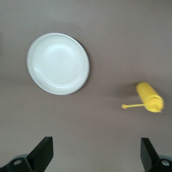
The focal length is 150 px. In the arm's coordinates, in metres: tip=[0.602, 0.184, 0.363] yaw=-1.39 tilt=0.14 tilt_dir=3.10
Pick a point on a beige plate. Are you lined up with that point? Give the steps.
Beige plate: at (57, 63)
Going straight down, the gripper lands at: (107, 77)
Offset right in the image: about -0.164 m
Offset up in the image: about 0.051 m
Image right, in the arm's axes = (cos(yaw), sin(yaw)) = (cos(-1.39), sin(-1.39)) = (0.180, -0.984)
Image up, in the arm's axes = (-sin(yaw), cos(yaw)) = (0.984, 0.180)
Move = offset right * image right + offset up * image up = -0.164 * (0.180, -0.984) + 0.051 * (0.984, 0.180) = (0.021, 0.171) m
Target = tip + move = (0.602, 0.184) + (0.021, 0.171) = (0.623, 0.355) m
Distance to move = sqrt(0.021^2 + 0.171^2) = 0.172 m
Lined up (within 0.02 m)? 0.172 >= 0.02, so no
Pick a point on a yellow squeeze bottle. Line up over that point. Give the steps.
Yellow squeeze bottle: at (149, 96)
Going straight down, the gripper lands at: (107, 77)
Offset right in the image: about 0.114 m
Offset up in the image: about -0.026 m
Image right, in the arm's axes = (cos(yaw), sin(yaw)) = (cos(-1.39), sin(-1.39)) = (0.180, -0.984)
Image up, in the arm's axes = (-sin(yaw), cos(yaw)) = (0.984, 0.180)
Move = offset right * image right + offset up * image up = 0.114 * (0.180, -0.984) + (-0.026) * (0.984, 0.180) = (-0.005, -0.117) m
Target = tip + move = (0.602, 0.184) + (-0.005, -0.117) = (0.597, 0.067) m
Distance to move = sqrt((-0.005)^2 + (-0.117)^2) = 0.117 m
Lined up already (within 0.02 m)? 0.117 >= 0.02, so no
